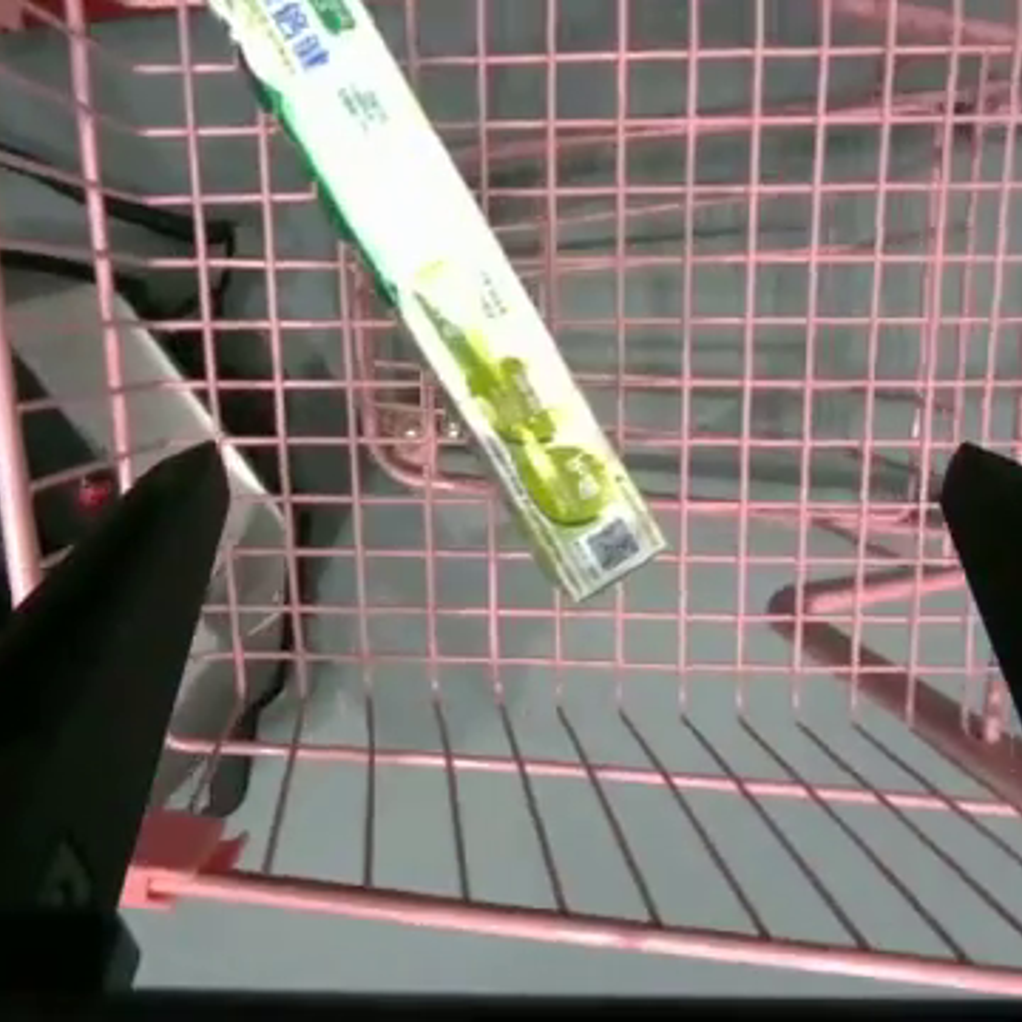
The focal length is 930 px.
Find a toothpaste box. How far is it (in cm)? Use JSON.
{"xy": [330, 83], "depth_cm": 28.4}
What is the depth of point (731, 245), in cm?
92.0
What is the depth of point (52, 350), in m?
0.730
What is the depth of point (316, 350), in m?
0.963
